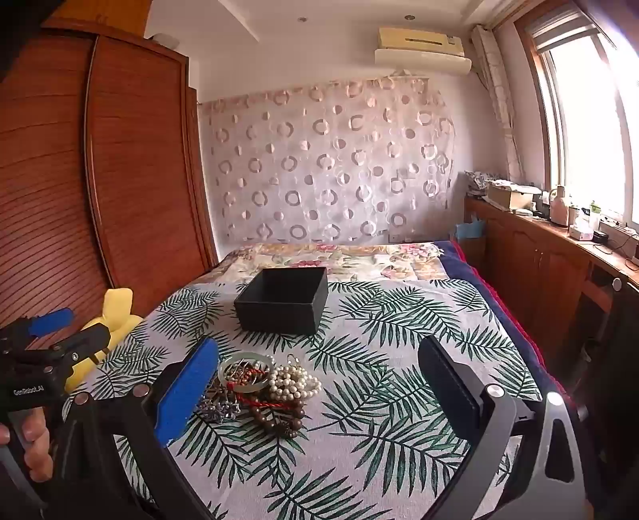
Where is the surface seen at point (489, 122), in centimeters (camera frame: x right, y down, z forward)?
(161.2, -138.7, 157.5)

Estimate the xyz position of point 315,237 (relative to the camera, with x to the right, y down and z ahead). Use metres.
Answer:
(-0.030, -0.303, 2.294)

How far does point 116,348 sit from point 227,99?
2.38 meters

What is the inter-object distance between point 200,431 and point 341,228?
212.2cm

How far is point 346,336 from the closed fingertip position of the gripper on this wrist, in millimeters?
233

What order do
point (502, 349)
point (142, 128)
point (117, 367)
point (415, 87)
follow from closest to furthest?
point (502, 349) → point (117, 367) → point (142, 128) → point (415, 87)

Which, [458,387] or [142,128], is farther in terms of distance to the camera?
[142,128]

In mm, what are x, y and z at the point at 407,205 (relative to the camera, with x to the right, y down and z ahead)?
(795, -574, 2045)

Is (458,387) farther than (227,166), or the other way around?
(227,166)

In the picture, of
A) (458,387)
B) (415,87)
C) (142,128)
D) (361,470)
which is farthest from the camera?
(415,87)

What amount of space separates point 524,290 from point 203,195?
275.9 centimetres

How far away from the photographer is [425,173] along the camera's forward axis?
189.5 cm

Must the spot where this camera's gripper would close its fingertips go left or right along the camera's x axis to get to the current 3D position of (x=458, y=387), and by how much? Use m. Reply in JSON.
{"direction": "right", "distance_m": 0.047}

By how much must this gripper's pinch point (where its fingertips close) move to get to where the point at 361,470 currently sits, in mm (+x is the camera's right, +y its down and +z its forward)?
(38, 145, 36)

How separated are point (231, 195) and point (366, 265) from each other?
1.61 metres

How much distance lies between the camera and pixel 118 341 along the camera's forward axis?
524mm

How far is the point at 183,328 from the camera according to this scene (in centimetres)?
40.3

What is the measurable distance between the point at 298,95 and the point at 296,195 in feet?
3.12

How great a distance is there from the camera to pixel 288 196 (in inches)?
85.42

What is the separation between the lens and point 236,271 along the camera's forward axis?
127.2 centimetres

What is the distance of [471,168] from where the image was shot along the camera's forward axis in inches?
71.10

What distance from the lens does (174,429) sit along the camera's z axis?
60 mm

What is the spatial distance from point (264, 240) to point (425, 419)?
230.3 centimetres

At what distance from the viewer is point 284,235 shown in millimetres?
2325

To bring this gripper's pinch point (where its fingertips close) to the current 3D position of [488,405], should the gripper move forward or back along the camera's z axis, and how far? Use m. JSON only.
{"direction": "back", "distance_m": 0.075}

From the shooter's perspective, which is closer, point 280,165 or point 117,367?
point 117,367

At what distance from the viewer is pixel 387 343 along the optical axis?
32.6 centimetres
